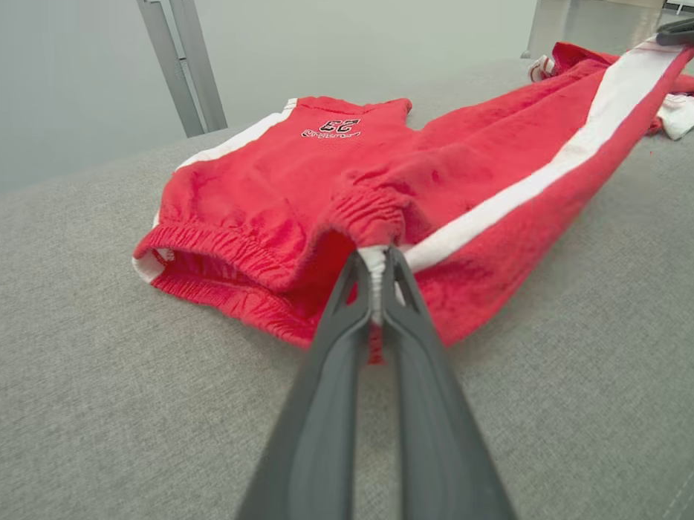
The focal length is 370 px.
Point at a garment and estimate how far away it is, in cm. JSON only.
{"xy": [257, 218], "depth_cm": 22.0}
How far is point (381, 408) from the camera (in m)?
0.168
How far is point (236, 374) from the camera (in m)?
0.177
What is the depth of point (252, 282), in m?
0.192
